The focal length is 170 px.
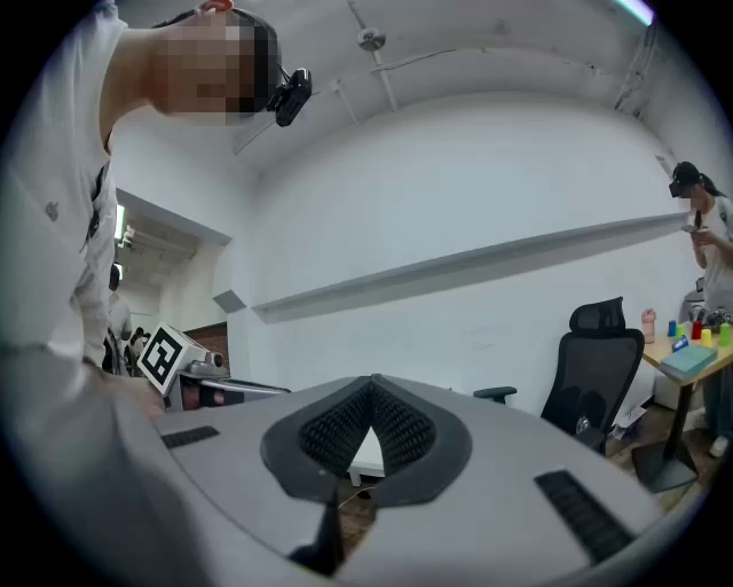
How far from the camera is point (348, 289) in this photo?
111.8 centimetres

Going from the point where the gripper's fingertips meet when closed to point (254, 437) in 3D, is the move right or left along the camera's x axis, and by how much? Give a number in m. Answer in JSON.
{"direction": "left", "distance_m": 0.030}

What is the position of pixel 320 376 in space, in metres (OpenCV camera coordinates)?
(-0.331, 0.580, 1.092)

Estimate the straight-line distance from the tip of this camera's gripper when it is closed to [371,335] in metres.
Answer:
0.94

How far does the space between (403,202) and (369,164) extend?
0.46 metres

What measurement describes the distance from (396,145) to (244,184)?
59.95 inches

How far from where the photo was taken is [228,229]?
119.8 cm

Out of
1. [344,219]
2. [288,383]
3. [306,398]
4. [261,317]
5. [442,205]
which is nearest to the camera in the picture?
[306,398]

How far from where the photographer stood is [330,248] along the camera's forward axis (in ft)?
3.45

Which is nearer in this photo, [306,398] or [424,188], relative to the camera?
[306,398]

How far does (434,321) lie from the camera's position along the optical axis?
36.26 inches

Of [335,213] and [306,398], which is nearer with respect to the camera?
[306,398]

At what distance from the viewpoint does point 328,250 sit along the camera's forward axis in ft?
3.46

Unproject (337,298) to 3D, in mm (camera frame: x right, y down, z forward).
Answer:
(-208, 46, 1135)

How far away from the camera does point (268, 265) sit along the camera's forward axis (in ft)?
4.05

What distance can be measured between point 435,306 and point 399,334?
0.26 metres

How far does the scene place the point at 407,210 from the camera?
92.8cm

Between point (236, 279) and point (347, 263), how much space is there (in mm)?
939

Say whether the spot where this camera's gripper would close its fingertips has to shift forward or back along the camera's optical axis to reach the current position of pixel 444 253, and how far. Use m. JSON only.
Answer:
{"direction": "forward", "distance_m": 0.711}

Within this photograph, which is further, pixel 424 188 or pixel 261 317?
pixel 261 317

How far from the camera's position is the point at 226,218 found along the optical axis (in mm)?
1193

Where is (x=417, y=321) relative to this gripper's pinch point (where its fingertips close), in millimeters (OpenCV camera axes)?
(283, 116, 844)

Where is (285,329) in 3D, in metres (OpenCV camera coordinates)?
(-0.638, 0.291, 1.243)

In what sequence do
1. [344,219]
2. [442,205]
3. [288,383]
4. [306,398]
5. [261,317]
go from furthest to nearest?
[261,317]
[288,383]
[344,219]
[442,205]
[306,398]

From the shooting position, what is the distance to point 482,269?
87.1 cm

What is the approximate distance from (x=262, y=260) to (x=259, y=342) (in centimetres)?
65.7

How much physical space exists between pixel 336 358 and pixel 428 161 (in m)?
1.43
